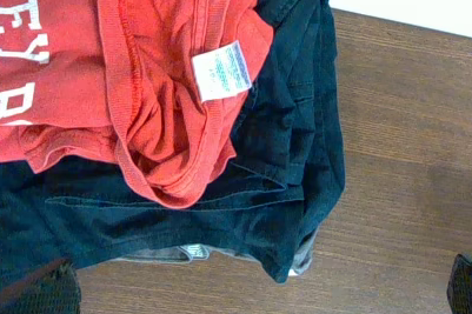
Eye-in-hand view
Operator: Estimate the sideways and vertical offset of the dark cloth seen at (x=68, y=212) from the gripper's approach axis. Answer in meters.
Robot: 0.146 metres to the left, 0.098 metres down
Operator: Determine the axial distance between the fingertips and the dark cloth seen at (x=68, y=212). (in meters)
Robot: approximately 0.158 metres
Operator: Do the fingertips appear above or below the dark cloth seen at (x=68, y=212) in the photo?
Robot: below
